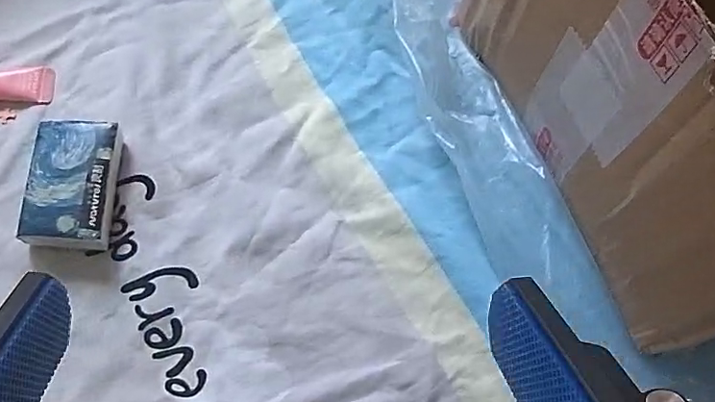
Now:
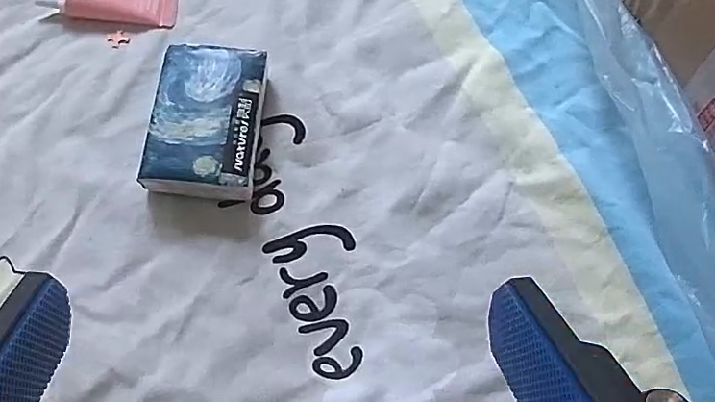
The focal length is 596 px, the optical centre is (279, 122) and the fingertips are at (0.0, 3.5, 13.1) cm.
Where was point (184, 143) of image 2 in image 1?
[50, 205]
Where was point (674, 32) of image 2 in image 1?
[506, 67]
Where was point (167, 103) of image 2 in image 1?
[38, 172]
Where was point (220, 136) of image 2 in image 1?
[77, 198]
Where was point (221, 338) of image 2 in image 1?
[90, 364]
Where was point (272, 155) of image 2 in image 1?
[127, 210]
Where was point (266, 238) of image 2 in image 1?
[123, 280]
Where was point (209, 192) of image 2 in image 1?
[74, 245]
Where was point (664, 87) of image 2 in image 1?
[502, 119]
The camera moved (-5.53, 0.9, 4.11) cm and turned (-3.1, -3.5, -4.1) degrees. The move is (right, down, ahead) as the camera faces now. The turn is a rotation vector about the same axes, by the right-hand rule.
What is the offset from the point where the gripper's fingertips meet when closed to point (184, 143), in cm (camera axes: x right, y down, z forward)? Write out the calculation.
In image 1: (50, 205)
Lens distortion: too large to triangulate
Depth ≈ 22.5 cm
Right of the camera = (x - centre x) × depth / focal length = (184 - 279) × 22.5 / 596 = -3.6 cm
Down from the camera = (y - centre y) × depth / focal length = (143 - 122) × 22.5 / 596 = 0.8 cm
Offset = (right, down, depth) - fingertips = (-3.6, 0.8, 22.5) - (0.0, 3.5, 13.1) = (-3.6, -2.7, 9.4) cm
Between the fingers? no
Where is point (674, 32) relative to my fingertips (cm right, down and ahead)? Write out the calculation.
In image 1: (506, 67)
Lens distortion: too large to triangulate
Depth ≈ 24.3 cm
Right of the camera ≈ 19.4 cm
Down from the camera ≈ -4.4 cm
Offset = (right, down, depth) - fingertips = (19.4, -4.4, 24.3) - (0.0, 3.5, 13.1) = (19.4, -7.9, 11.2) cm
Between the fingers? no
